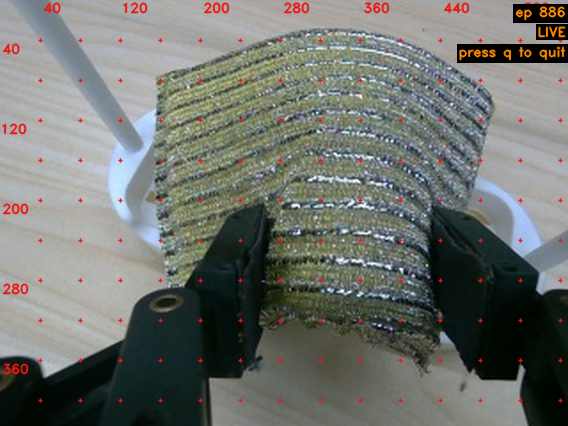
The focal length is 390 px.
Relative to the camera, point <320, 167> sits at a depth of 94 mm.
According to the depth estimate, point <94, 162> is 190 mm from the camera.
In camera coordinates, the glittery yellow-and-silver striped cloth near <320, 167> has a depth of 94 mm.
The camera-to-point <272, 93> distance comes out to 111 mm.
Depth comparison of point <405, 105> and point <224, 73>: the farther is point <224, 73>.
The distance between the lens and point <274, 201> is 98 mm.
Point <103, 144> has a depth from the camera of 194 mm.
